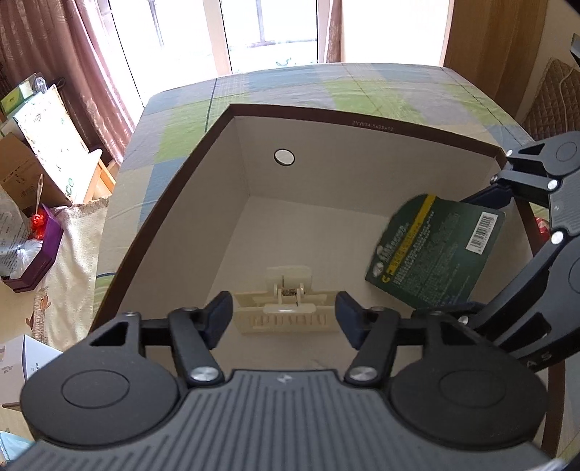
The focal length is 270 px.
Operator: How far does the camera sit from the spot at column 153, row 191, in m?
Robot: 0.324
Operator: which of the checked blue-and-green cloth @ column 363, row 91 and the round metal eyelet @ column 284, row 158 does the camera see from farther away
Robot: checked blue-and-green cloth
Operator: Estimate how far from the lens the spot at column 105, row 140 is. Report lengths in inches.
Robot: 45.3
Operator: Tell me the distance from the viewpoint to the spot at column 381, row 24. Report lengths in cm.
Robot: 77.0
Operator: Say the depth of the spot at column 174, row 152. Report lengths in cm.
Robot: 36.9
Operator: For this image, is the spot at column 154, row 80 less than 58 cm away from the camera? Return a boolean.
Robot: false
